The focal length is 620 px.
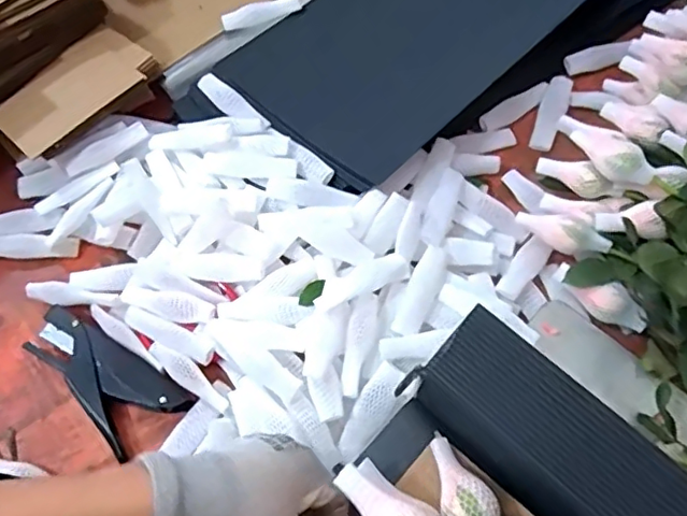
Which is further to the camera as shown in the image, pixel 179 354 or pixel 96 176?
pixel 96 176

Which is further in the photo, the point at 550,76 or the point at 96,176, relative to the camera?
the point at 550,76

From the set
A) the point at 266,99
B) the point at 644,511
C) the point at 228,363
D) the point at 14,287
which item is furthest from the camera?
the point at 266,99

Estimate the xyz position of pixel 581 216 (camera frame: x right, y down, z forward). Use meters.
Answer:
(0.216, -0.038, 0.574)

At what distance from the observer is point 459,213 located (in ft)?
1.990

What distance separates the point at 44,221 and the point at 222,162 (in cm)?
19.2

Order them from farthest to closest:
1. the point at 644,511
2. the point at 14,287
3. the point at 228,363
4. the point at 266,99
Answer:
1. the point at 266,99
2. the point at 14,287
3. the point at 228,363
4. the point at 644,511

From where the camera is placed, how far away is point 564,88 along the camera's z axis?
27.07 inches

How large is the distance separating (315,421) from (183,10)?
516 millimetres

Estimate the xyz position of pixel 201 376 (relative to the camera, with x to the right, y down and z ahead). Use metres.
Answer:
(-0.123, 0.103, 0.533)

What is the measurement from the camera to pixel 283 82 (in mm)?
691

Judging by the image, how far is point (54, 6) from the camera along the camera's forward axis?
2.069ft

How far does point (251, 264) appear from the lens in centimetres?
56.7

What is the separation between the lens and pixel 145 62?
2.142ft

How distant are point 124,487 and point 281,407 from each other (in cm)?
17.9

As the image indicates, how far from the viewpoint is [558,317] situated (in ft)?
1.827

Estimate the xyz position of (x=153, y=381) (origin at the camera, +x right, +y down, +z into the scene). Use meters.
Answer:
(-0.167, 0.108, 0.536)

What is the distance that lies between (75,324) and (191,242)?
127 millimetres

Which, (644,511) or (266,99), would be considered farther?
(266,99)

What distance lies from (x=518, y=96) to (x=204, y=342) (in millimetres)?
425

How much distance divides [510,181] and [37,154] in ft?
1.559

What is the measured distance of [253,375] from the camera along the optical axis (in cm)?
52.2

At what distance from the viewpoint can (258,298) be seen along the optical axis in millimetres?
546
